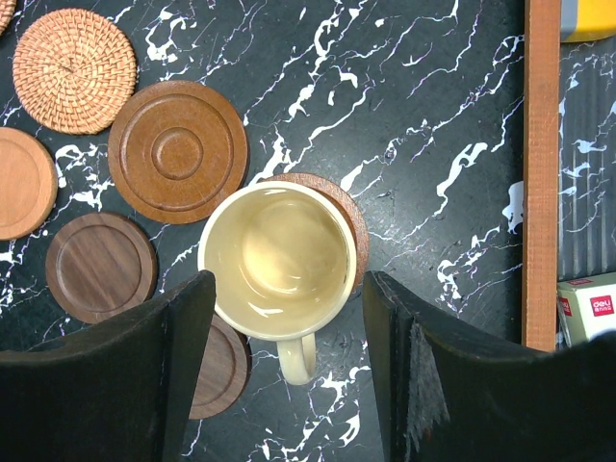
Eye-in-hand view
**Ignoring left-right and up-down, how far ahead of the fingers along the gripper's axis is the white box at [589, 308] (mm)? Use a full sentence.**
The forward offset of the white box at [589, 308] from the gripper's fingertips along the tool axis is 33 mm.

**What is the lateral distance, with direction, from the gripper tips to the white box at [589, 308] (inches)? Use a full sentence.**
The horizontal offset in the image from the tool tip to the white box at [589, 308] is 7.6 in right.

